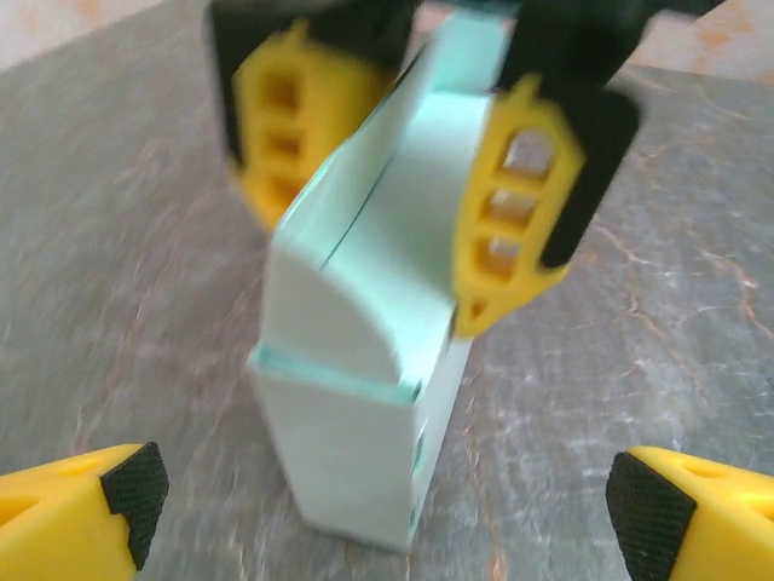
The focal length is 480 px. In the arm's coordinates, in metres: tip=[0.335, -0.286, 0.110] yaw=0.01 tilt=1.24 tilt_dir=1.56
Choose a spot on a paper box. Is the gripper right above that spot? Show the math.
Paper box: pixel (363, 412)
Going straight down, the gripper lands: below the image
Offset right in the image ≈ -0.005 m
Offset up in the image ≈ 0.014 m
Image right, in the arm's axes = (cos(yaw), sin(yaw)) = (cos(0.01), sin(0.01)) = (1.000, 0.010)
Image up, in the arm's axes = (-sin(yaw), cos(yaw)) = (-0.010, 1.000)
Move = offset right × image right + offset up × image up = -0.005 × (1.000, 0.010) + 0.014 × (-0.010, 1.000) = (-0.005, 0.014) m
New position = tip + move = (0.335, -0.286) + (-0.005, 0.014) = (0.330, -0.272) m
Length of the move = √((-0.005)² + 0.014²) = 0.015 m
Lined up (within 0.02 m)? 0.015 < 0.02, so yes
